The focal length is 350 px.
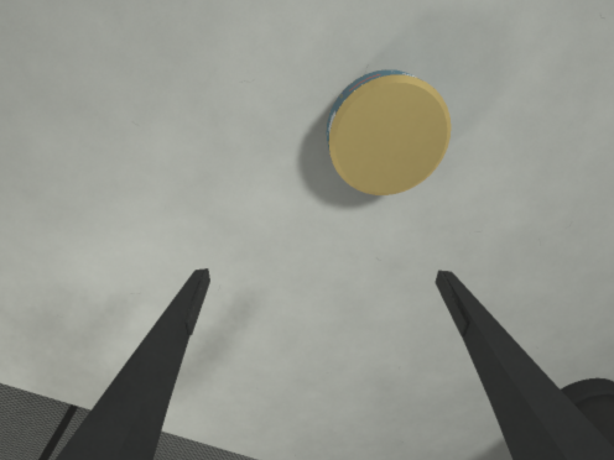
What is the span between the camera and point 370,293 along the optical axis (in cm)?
35.7

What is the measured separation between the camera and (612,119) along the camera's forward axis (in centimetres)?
26.9

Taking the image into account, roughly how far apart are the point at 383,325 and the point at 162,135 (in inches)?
11.34

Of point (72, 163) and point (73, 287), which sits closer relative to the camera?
point (72, 163)

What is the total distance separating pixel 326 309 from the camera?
0.368m

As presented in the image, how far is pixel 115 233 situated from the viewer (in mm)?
314

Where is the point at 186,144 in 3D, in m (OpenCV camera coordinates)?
(-0.095, -0.067, 0.273)

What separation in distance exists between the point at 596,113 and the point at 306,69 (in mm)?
225

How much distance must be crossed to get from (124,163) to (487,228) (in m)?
0.319

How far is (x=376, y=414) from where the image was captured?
47.0 cm

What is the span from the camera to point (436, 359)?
413 mm

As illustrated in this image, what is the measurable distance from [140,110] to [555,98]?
1.019 ft

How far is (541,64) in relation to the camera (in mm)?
248

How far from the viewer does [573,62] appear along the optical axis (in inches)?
9.76

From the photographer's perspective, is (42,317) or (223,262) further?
(42,317)

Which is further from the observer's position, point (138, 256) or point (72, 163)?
point (138, 256)

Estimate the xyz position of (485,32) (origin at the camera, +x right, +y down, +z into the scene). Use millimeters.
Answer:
(122, -135, 237)
